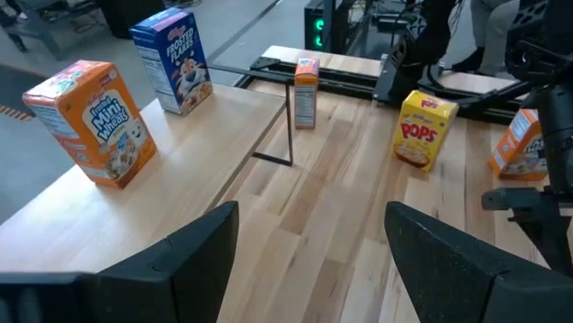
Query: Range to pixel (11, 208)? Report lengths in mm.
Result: 1608 millimetres
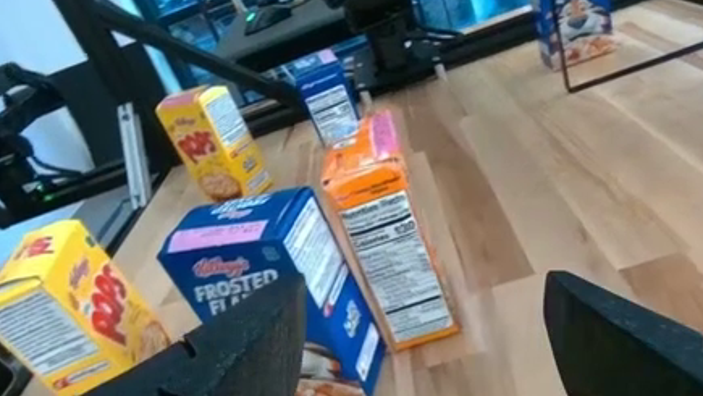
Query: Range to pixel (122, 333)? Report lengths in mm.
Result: 333 millimetres
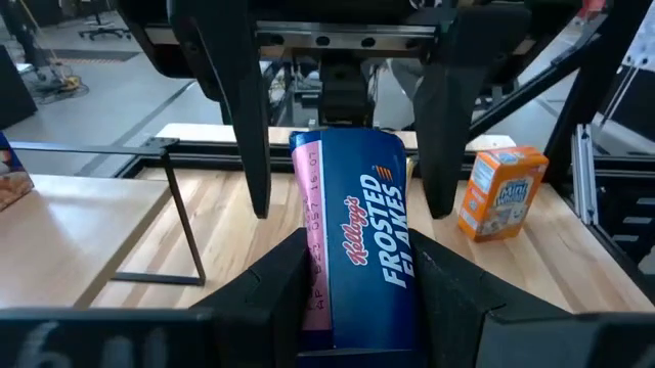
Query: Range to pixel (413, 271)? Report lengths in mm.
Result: 90 millimetres
